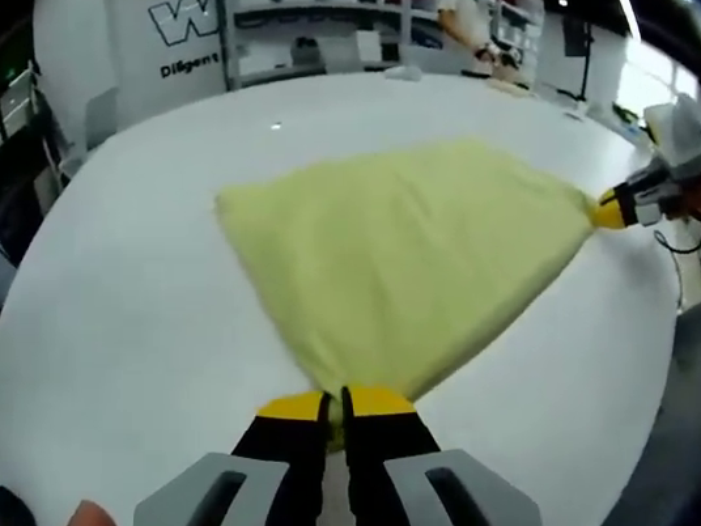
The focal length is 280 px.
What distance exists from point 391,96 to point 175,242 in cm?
59.4

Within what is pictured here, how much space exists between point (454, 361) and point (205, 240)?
0.661 feet

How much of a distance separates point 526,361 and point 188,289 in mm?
222

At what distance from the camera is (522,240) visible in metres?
0.190

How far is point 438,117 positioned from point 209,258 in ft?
1.556

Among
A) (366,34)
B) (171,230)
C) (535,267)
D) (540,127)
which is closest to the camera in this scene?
(535,267)

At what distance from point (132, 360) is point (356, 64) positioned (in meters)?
2.283

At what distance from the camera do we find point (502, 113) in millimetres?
566

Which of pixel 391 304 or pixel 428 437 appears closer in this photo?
pixel 428 437

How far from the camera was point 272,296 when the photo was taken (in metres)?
0.165

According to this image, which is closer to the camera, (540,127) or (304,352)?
(304,352)

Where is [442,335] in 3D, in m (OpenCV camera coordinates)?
(0.049, 0.038, 0.137)

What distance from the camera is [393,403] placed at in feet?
0.304

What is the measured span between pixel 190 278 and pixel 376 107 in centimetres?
47.5

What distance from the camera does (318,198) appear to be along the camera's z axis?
0.745 feet

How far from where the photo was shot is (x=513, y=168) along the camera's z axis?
288 millimetres

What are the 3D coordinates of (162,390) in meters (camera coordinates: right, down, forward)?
(-0.104, 0.072, 0.118)

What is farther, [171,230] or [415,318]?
[171,230]

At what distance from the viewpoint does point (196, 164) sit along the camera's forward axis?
319 millimetres

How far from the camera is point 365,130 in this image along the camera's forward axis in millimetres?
382

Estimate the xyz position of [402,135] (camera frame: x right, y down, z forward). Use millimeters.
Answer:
(76, -183, 367)

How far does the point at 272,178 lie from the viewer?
273 millimetres

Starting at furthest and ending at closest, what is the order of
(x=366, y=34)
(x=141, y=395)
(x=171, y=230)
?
1. (x=366, y=34)
2. (x=171, y=230)
3. (x=141, y=395)
